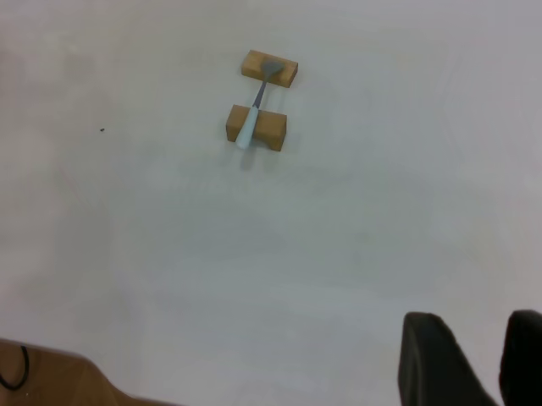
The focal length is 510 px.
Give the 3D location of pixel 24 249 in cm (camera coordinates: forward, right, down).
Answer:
(50.7, -23.6, 4.2)

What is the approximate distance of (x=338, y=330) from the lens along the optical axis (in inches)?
18.37

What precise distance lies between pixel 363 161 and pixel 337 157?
0.094 ft

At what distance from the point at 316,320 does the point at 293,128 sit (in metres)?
0.223

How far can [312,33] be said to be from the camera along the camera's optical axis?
65.6cm

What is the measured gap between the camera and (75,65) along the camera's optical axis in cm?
62.9

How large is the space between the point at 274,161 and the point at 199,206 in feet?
0.316

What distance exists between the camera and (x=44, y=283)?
1.607ft

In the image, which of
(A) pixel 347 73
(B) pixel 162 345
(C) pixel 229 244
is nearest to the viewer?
(B) pixel 162 345

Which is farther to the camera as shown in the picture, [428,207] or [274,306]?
[428,207]

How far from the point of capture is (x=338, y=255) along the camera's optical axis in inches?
19.82

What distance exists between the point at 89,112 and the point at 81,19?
0.523ft

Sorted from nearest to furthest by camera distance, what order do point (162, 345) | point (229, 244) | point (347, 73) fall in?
point (162, 345), point (229, 244), point (347, 73)

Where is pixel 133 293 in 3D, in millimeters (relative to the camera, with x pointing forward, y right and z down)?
(485, -125, 81)

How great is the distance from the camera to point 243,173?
551 mm

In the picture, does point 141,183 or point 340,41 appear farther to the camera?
point 340,41

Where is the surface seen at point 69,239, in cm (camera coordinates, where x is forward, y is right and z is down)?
(51.2, -19.5, 3.2)

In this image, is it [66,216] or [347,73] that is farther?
[347,73]

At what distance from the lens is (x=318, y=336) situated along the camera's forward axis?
46.4 cm

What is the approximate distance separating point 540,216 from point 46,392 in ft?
3.513

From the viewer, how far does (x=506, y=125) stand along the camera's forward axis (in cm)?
58.2

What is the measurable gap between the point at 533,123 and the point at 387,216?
0.212 meters

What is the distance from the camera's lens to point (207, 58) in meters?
0.635
